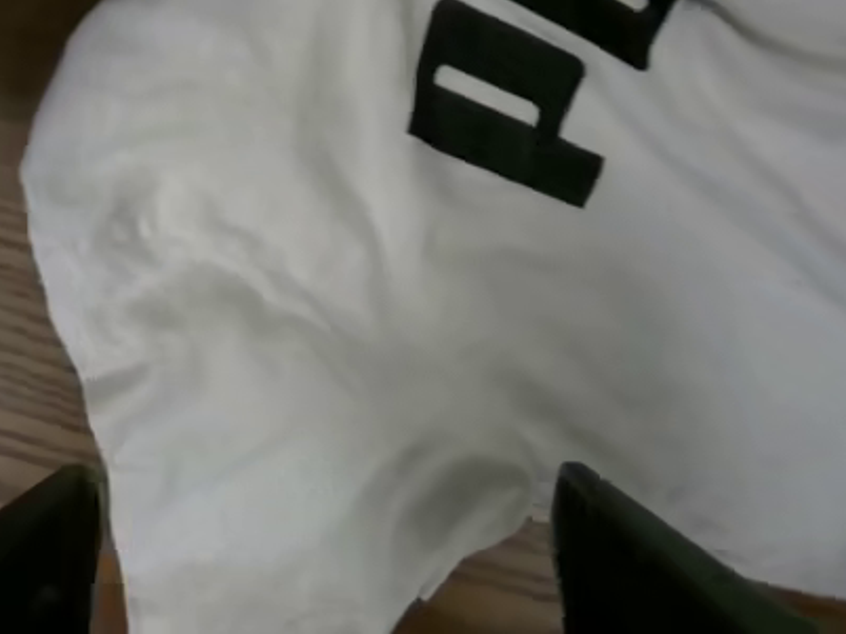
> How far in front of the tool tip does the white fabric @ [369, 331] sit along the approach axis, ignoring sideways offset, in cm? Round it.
around 16 cm
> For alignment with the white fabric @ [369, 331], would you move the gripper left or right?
right
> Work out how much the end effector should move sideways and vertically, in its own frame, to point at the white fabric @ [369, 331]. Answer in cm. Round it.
right 2 cm, then down 7 cm
